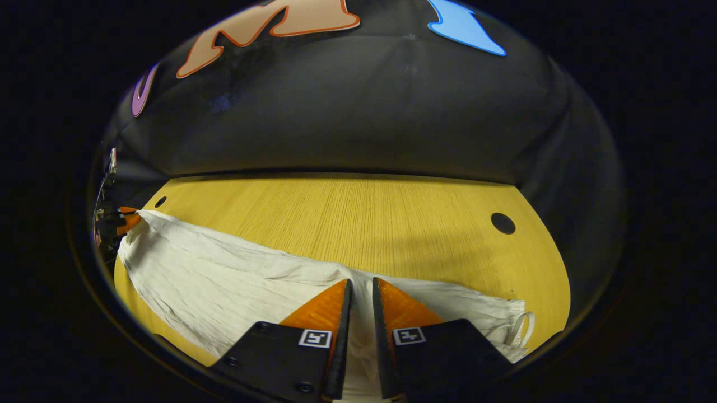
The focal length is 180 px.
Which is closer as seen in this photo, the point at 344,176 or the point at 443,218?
the point at 443,218

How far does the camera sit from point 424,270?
0.627 feet

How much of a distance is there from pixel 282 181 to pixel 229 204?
0.120m

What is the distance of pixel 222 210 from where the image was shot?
0.862ft

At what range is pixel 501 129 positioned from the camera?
0.738 ft

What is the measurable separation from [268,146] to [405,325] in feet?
1.118

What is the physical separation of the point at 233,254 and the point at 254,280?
58 mm

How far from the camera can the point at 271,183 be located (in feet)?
1.089

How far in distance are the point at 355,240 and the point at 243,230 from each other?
6.85 inches

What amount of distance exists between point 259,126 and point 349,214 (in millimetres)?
232

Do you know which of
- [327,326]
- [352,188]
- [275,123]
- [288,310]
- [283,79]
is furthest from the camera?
[352,188]

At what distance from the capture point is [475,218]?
25.9cm

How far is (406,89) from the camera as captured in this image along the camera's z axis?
20.4 cm

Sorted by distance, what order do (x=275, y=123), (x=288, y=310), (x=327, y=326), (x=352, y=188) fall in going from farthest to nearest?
1. (x=352, y=188)
2. (x=275, y=123)
3. (x=288, y=310)
4. (x=327, y=326)

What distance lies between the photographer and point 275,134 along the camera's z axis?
26.0 centimetres

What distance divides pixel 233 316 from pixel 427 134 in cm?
38.9

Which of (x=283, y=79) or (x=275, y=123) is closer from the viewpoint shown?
(x=283, y=79)

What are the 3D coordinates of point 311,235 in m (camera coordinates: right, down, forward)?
(-0.065, 0.046, 0.233)

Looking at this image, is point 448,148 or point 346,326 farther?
point 448,148

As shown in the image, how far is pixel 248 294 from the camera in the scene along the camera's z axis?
0.151 m

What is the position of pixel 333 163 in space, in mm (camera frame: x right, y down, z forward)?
(-47, -86, 311)

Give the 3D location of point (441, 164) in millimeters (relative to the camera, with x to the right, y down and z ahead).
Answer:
(149, -86, 299)

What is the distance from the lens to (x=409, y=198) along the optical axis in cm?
29.7
